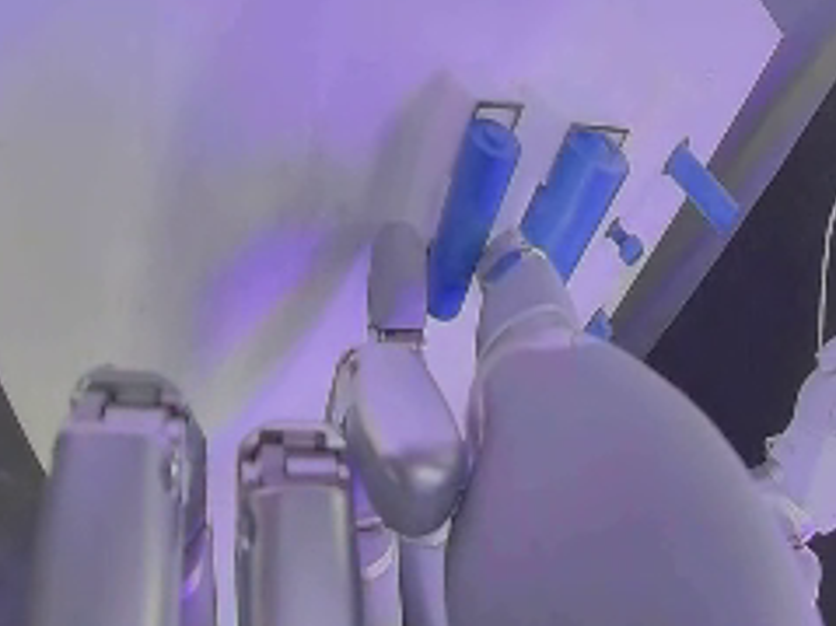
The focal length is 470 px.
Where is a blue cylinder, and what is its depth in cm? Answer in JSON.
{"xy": [589, 166], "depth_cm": 13.3}
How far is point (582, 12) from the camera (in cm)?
12.5
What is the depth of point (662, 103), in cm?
19.6
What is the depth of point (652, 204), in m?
0.268
